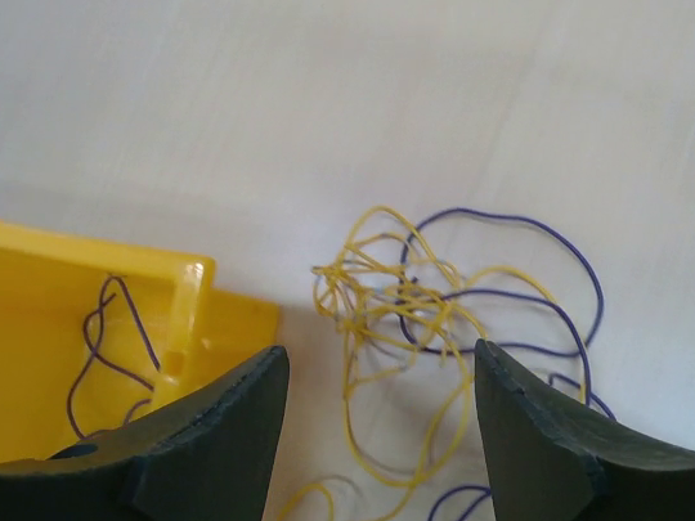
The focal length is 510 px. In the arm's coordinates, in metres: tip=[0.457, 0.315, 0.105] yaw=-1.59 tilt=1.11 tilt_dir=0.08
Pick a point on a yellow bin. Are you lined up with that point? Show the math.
Yellow bin: pixel (44, 279)
Where the gripper would land if lowered vertically: (421, 371)
Gap right in the picture ~ -0.151 m
Gap up in the picture ~ 0.037 m
Picture right, in the arm's axes = (cos(yaw), sin(yaw)) = (cos(-1.59), sin(-1.59)) = (-0.019, -1.000)
Picture up, in the arm's axes = (-sin(yaw), cos(yaw)) = (1.000, -0.019)
Move = gap right * picture right + gap up * picture up = -0.151 * (-0.019, -1.000) + 0.037 * (1.000, -0.019) = (0.040, 0.150) m
New position = tip + move = (0.457, 0.315) + (0.040, 0.150) = (0.497, 0.465) m
Distance to move = sqrt(0.040**2 + 0.150**2) = 0.155 m
Lined up (within 0.02 m)? 0.155 >= 0.02, so no
